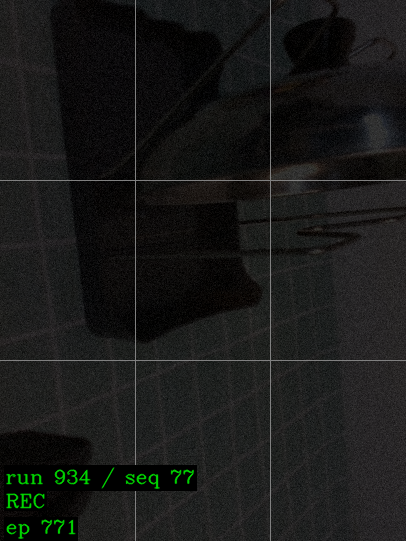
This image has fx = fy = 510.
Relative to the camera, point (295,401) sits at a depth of 55.6 centimetres.
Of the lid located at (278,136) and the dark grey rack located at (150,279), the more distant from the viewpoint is the dark grey rack.
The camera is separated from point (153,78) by 37.7 centimetres.
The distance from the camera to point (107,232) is 34.6 centimetres.
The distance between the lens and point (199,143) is 23.5 centimetres.
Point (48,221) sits 31.3 centimetres from the camera.
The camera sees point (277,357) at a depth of 52.5 centimetres.
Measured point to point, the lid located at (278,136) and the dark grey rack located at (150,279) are 19.2 centimetres apart.
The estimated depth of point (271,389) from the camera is 52.0 centimetres.
